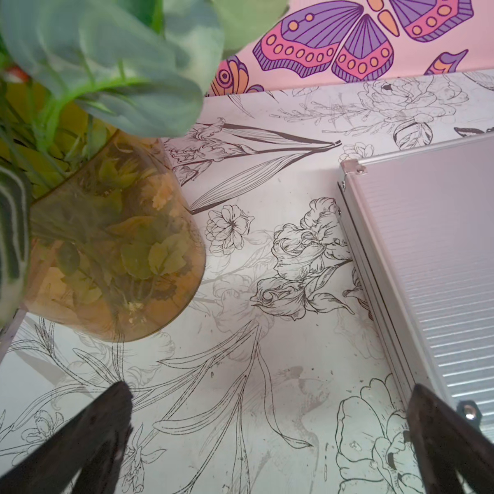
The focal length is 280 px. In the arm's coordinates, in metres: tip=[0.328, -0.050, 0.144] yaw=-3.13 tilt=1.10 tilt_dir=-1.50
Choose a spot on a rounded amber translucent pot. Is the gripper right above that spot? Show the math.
Rounded amber translucent pot: pixel (116, 252)
Where the gripper would land: (290, 430)
Gap right in the image: about -0.108 m
Gap up in the image: about 0.090 m
Image right, in the arm's axes = (cos(yaw), sin(yaw)) = (cos(-3.13), sin(-3.13)) = (-1.000, -0.012)
Image up, in the arm's axes = (-sin(yaw), cos(yaw)) = (0.012, -1.000)
Move = gap right * image right + gap up * image up = -0.108 * (-1.000, -0.012) + 0.090 * (0.012, -1.000) = (0.109, -0.089) m
Target = tip + move = (0.328, -0.050) + (0.109, -0.089) = (0.437, -0.139) m
Distance to move = sqrt(0.109^2 + (-0.089)^2) = 0.141 m
Lined up (within 0.02 m)? 0.141 >= 0.02, so no
